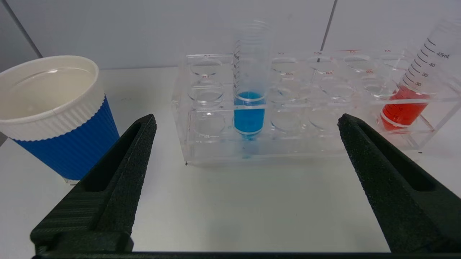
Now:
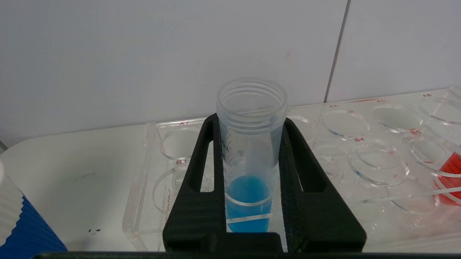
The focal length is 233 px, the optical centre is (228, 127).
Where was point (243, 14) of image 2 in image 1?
out of view
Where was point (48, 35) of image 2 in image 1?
out of view
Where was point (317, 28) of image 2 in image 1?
out of view
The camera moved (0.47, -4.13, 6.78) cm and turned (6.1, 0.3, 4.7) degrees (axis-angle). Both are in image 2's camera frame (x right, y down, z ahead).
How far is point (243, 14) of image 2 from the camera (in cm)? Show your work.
Match in image 1: out of view, so can't triangulate
Depth by eye ≈ 22.2 cm
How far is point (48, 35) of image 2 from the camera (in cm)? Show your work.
Match in image 1: out of view, so can't triangulate
Depth by eye ≈ 21.7 cm
